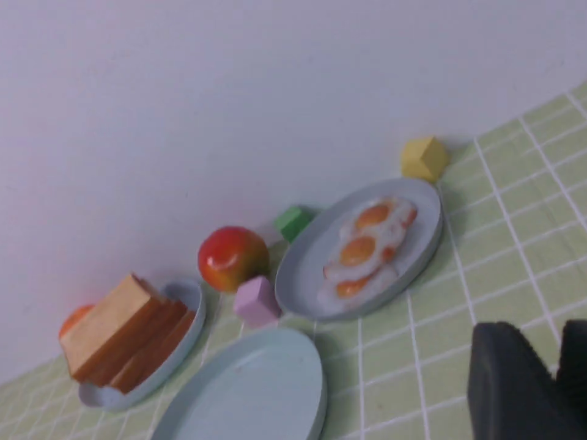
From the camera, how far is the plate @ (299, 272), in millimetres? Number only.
583

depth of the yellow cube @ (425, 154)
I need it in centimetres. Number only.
55.6

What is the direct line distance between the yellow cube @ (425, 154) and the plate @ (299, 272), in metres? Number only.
0.177

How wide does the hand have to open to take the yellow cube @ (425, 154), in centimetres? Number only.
4.8

